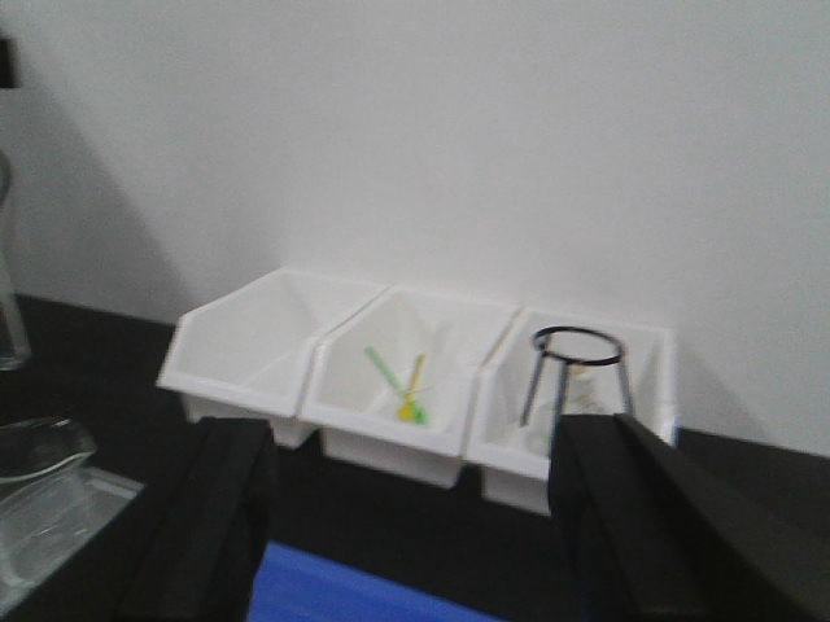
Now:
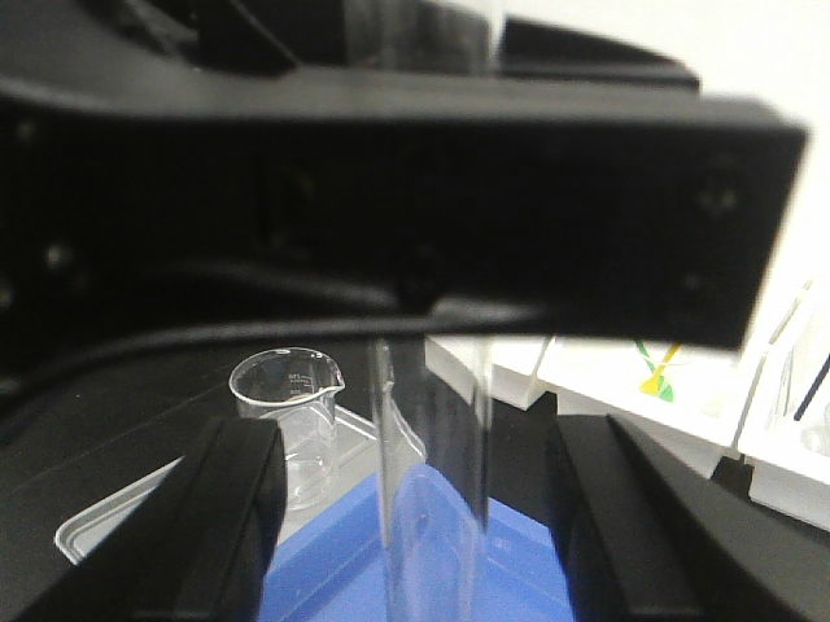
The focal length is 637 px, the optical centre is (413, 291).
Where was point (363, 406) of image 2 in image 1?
[132, 469]
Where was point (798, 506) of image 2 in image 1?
[517, 499]
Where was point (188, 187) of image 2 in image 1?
out of view
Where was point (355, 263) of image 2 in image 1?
out of view
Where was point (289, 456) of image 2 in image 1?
[34, 532]
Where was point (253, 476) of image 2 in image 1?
on the gripper
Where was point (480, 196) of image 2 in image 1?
out of view
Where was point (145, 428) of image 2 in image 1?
out of view
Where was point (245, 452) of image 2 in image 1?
on the gripper
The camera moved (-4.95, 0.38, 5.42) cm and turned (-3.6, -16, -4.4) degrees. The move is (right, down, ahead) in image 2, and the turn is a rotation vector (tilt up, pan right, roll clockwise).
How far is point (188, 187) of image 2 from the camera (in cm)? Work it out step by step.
In image 1: out of view, so can't triangulate
Depth by eye ≈ 5.7 cm
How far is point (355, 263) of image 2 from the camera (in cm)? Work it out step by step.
In image 1: out of view, so can't triangulate
Depth by eye ≈ 6.2 cm
